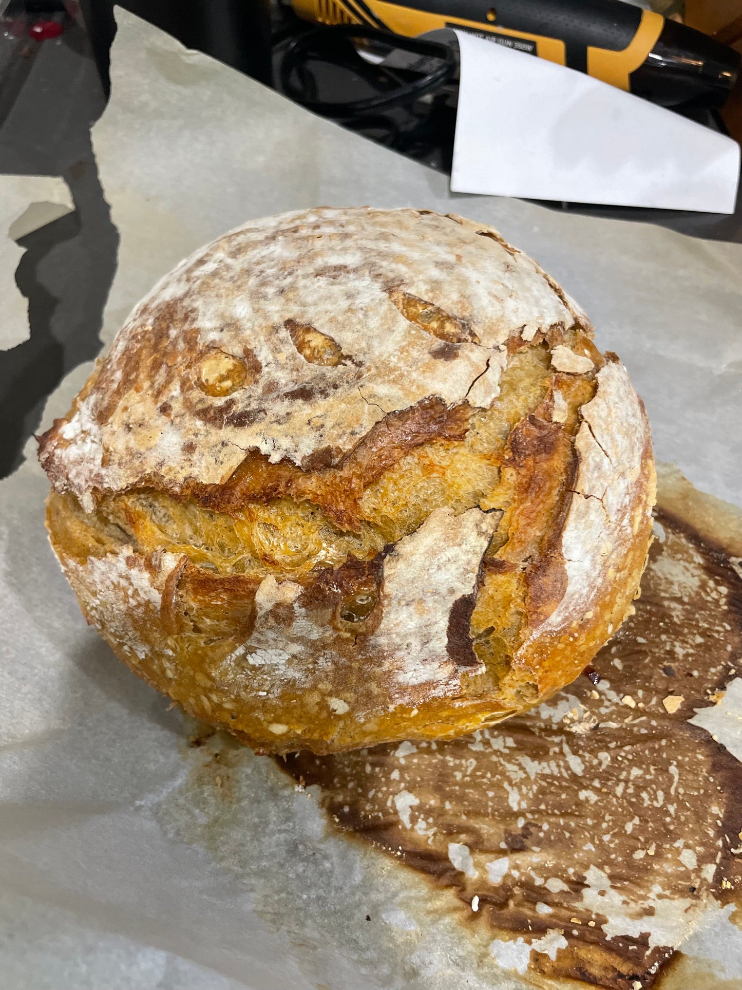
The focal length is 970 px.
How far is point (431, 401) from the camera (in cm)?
33.4
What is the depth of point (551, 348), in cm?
35.9
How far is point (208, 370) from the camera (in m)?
0.34
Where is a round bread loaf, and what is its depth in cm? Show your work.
Position in the image: (356, 481)
Endpoints: (50, 496), (653, 466)
Span in the image = sqrt((653 - 50)**2 + (496 - 466)**2) = 604 px
Real span ~ 21.5 cm
Depth = focal length * real span / span in the image = 970 * 21.5 / 604 = 34.5 cm
